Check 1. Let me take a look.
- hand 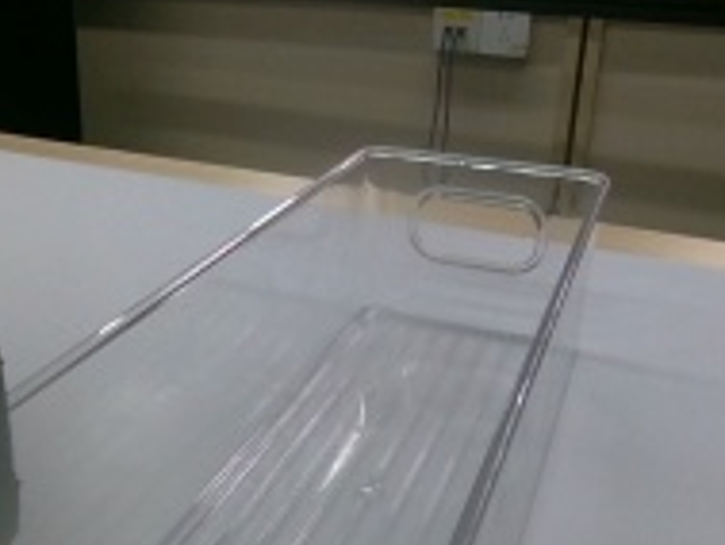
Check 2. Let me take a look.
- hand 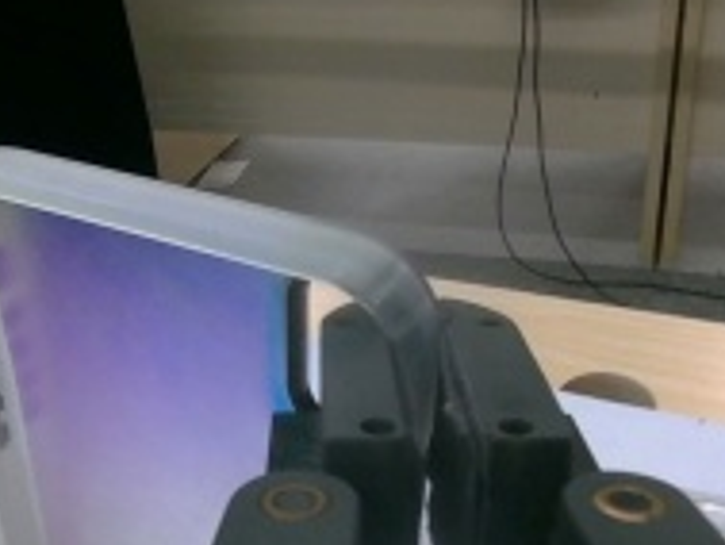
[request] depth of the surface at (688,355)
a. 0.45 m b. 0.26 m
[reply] a
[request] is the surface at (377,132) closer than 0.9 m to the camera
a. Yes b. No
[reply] b
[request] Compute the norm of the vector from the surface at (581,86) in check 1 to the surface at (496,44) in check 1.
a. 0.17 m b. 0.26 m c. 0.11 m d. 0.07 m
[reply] a
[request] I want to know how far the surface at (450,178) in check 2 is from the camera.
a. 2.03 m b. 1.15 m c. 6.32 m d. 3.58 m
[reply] a
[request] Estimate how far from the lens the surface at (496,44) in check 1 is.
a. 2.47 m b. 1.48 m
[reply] b
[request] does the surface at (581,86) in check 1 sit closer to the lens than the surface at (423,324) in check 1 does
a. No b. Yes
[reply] a
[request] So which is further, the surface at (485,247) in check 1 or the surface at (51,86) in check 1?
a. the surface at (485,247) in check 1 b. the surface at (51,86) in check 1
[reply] b
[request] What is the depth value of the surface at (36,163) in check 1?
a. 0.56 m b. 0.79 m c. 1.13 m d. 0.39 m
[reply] a
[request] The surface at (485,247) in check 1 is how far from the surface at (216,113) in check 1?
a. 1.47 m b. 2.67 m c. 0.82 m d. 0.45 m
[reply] a
